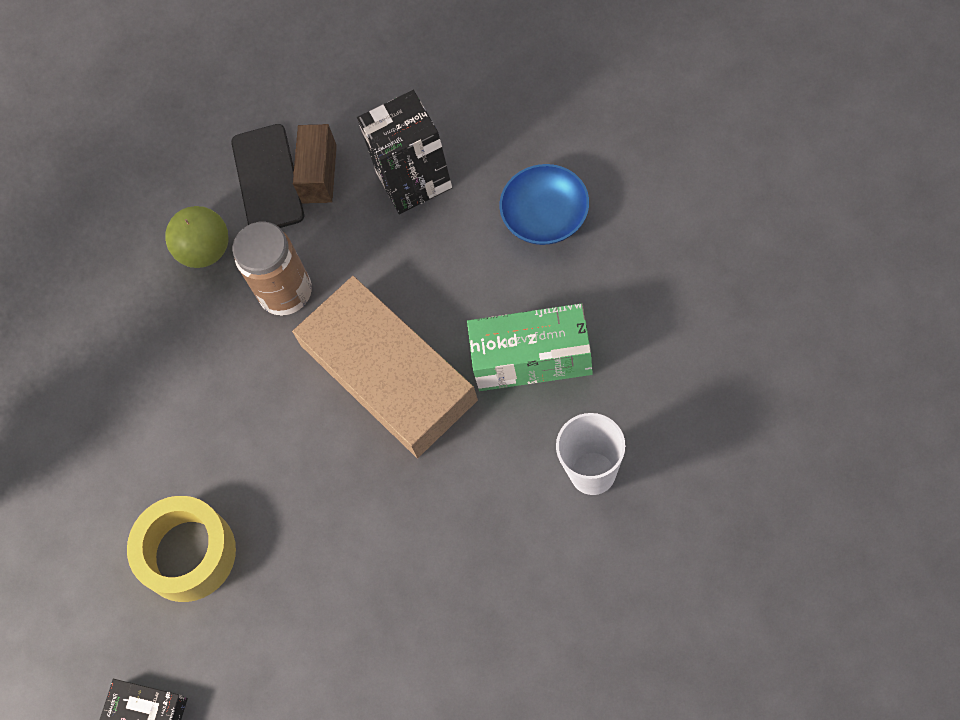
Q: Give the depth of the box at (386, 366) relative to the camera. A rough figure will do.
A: Approx. 1.6 m
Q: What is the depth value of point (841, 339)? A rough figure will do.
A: Approx. 1.6 m
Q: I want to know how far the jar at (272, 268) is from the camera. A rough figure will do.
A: Approx. 1.5 m
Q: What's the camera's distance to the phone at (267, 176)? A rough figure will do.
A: Approx. 1.7 m
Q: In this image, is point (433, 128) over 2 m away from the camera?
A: Nope
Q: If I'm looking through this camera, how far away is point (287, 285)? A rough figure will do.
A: Approx. 1.6 m
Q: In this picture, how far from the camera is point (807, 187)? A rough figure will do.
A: Approx. 1.6 m
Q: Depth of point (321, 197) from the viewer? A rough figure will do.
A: Approx. 1.7 m
